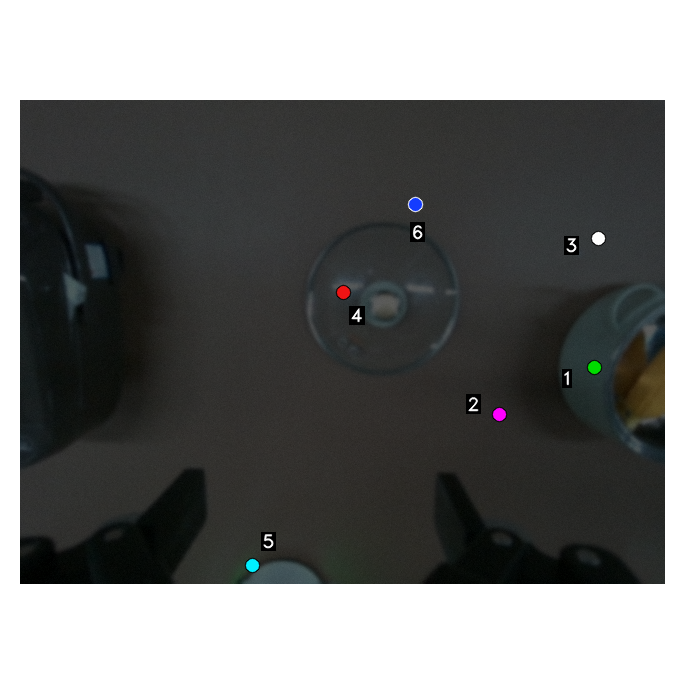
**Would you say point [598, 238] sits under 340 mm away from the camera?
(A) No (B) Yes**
A

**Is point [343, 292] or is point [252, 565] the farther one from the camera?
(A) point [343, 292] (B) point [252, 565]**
B

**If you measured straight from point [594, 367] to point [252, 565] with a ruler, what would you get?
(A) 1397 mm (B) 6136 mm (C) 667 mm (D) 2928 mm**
C

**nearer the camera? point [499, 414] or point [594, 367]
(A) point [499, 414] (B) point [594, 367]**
B

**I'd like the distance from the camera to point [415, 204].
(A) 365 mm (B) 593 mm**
B

